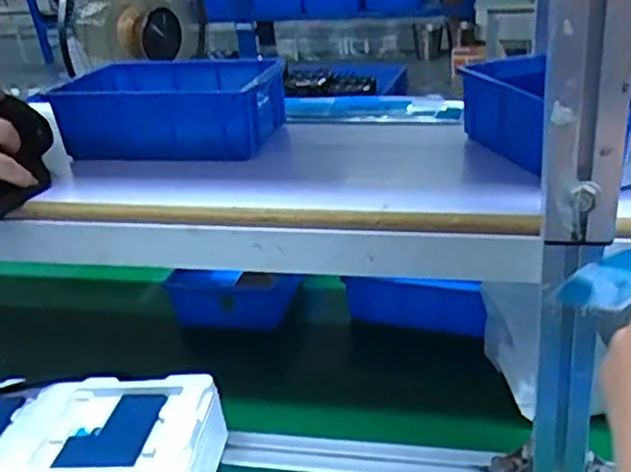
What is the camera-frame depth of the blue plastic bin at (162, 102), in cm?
66.2
